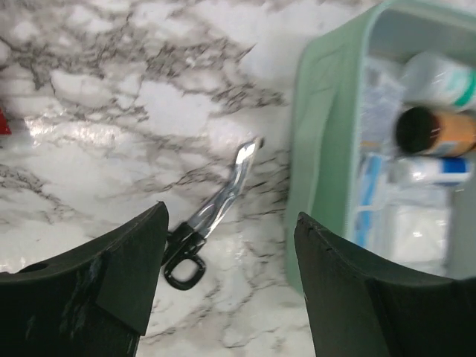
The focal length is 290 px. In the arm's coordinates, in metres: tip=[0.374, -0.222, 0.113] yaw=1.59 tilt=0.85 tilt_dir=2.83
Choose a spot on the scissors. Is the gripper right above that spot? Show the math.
Scissors: at (187, 239)
Spot straight below the gripper: (190, 194)
Offset right in the picture ≈ -0.005 m
Offset up in the picture ≈ -0.037 m
Picture right, in the arm's axes = (cos(yaw), sin(yaw)) = (cos(1.59), sin(1.59)) = (-0.019, 1.000)
Picture up, in the arm's axes = (-sin(yaw), cos(yaw)) = (-1.000, -0.019)
Move = offset right × picture right + offset up × picture up = -0.005 × (-0.019, 1.000) + (-0.037) × (-1.000, -0.019) = (0.037, -0.004) m
Target = tip + move = (0.374, -0.222) + (0.037, -0.004) = (0.411, -0.226) m
Distance to move = √(0.037² + (-0.004)²) = 0.037 m
Lined up (within 0.02 m)? 0.037 ≥ 0.02, so no
